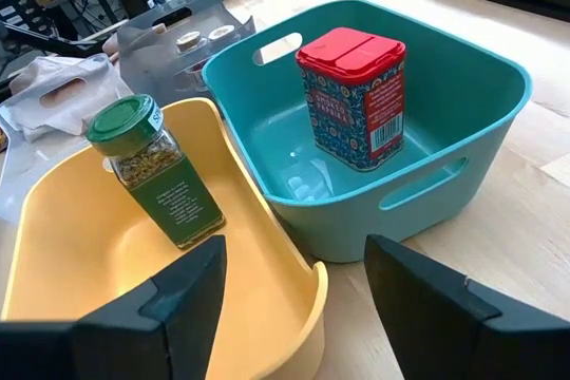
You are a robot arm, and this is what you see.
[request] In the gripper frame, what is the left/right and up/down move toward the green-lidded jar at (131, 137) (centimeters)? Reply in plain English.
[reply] To center the green-lidded jar at (131, 137) on the tool axis, the gripper moves 9 cm left and 2 cm up.
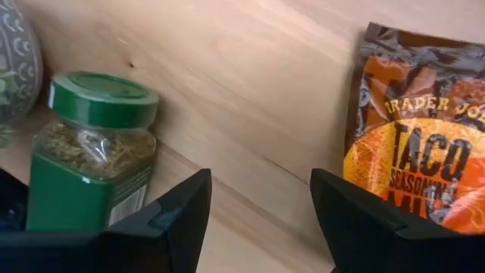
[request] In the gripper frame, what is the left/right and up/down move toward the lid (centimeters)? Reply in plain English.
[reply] To center the lid on the tool axis, the gripper moves 7 cm left and 3 cm up.
